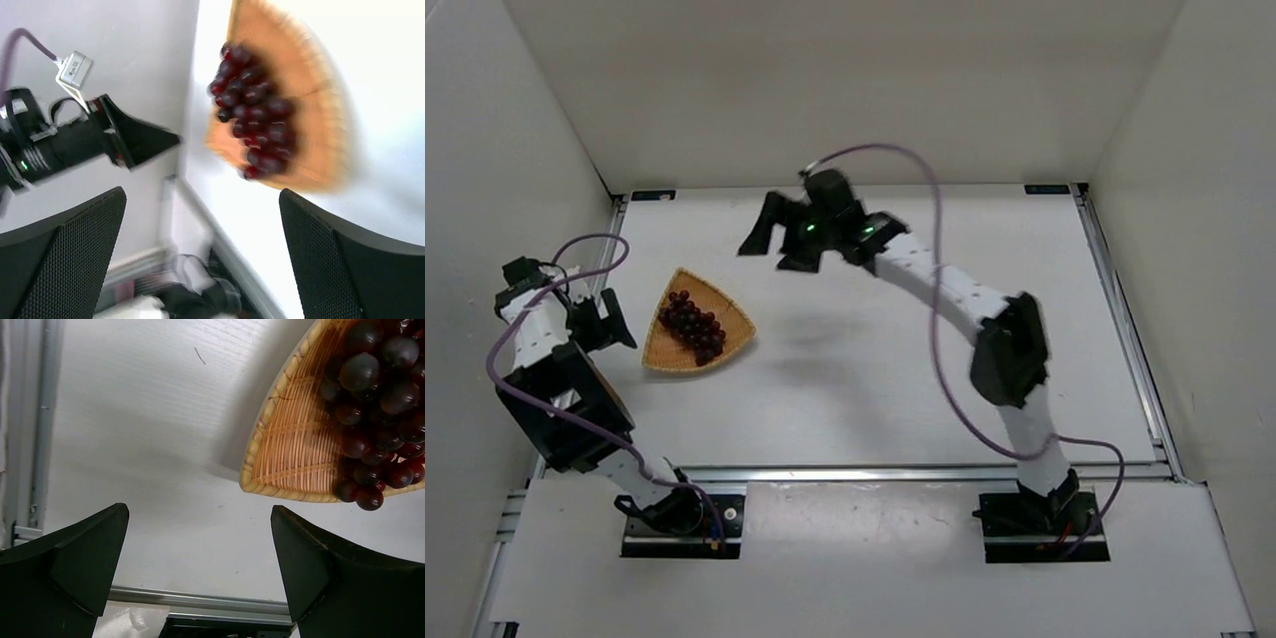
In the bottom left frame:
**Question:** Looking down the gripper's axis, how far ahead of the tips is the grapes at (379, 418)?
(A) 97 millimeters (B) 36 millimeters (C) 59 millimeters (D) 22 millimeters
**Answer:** C

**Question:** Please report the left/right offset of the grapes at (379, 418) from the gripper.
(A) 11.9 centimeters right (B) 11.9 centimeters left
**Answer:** A

